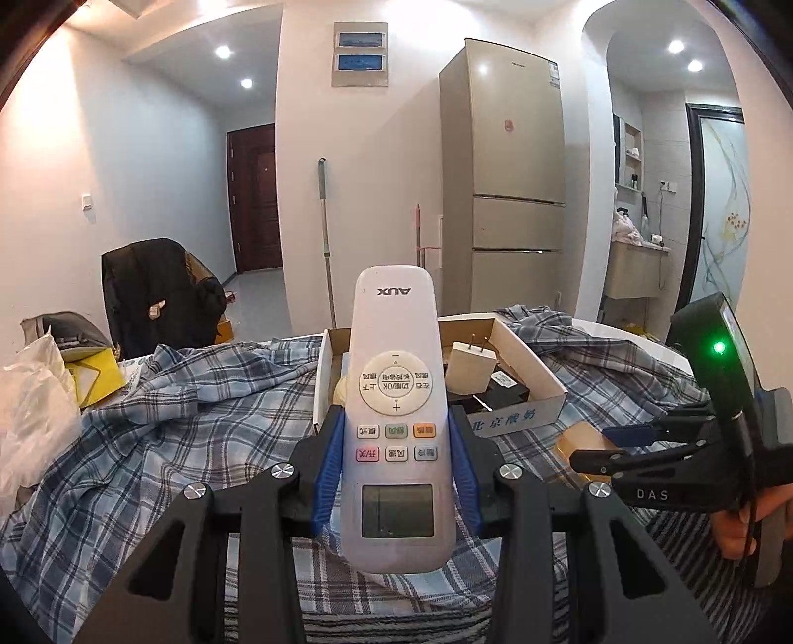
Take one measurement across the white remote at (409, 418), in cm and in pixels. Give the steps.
Real size ≈ 3.8 cm
Edge pixels: (346, 420), (446, 418)
Size in the image = √((446 − 346)² + (420 − 418)²) = 100 px
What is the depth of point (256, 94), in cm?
266.8
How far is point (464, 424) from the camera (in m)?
0.10
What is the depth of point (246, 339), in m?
2.15
